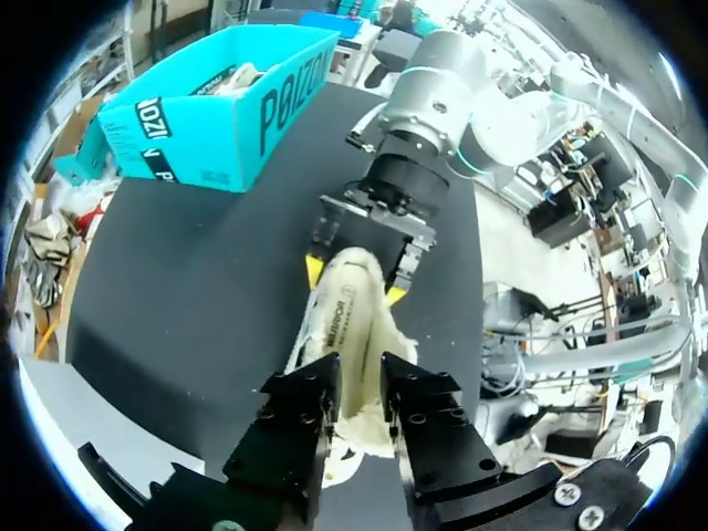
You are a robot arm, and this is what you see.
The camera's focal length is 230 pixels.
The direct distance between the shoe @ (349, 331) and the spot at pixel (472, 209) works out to 0.379 m.
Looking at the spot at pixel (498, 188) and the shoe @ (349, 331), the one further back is the spot at pixel (498, 188).
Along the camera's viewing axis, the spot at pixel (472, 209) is 0.442 m out.
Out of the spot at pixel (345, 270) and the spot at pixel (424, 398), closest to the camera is the spot at pixel (424, 398).
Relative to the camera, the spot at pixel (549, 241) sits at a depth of 1.676 m.
